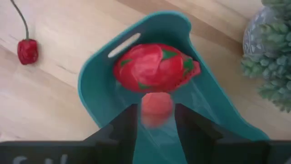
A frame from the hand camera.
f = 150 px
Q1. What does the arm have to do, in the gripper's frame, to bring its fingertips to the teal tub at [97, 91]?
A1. left 5.2 centimeters, up 0.1 centimeters and forward 2.6 centimeters

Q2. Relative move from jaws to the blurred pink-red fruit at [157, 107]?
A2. left 0.2 centimeters, up 0.4 centimeters and back 0.6 centimeters

